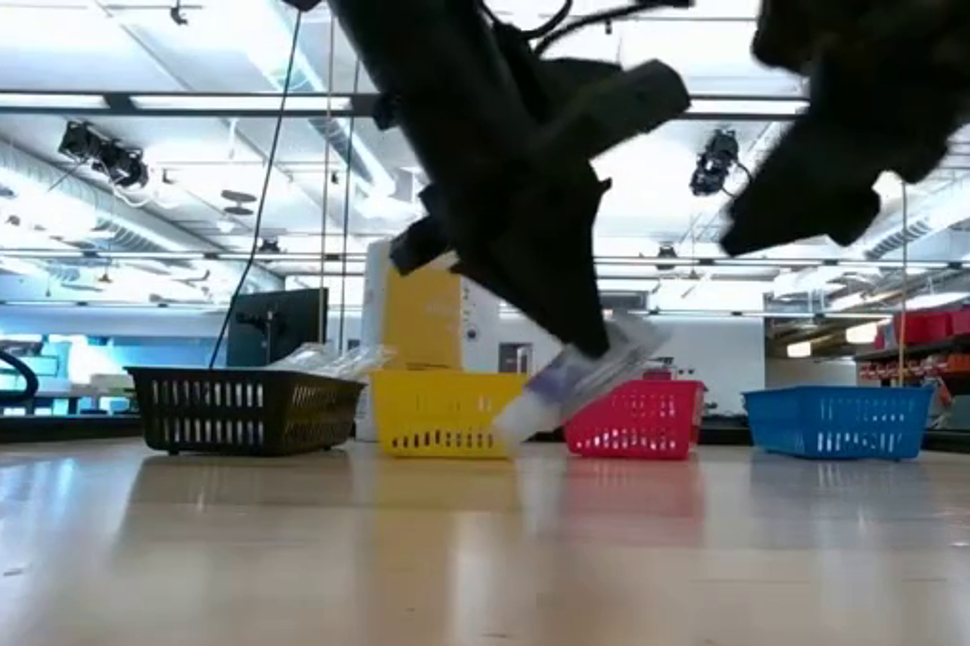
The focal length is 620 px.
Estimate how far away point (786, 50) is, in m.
0.312
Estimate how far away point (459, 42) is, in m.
0.247
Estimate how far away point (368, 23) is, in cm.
24.9
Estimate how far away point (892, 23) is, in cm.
26.3
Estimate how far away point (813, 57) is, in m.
0.307
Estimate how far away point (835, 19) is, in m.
0.280
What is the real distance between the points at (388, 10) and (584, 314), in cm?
14.7
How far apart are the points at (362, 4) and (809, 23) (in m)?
0.202
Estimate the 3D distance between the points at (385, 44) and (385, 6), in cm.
1.4
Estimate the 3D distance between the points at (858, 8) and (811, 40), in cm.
2.8
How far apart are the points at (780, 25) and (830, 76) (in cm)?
6.7
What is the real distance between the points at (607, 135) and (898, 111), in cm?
12.9
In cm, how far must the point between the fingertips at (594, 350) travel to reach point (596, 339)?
0.9
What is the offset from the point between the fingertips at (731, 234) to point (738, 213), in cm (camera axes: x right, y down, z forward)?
-0.3, -0.6, -1.9
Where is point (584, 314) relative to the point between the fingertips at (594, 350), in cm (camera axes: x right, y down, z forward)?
-0.5, -1.6, -1.3
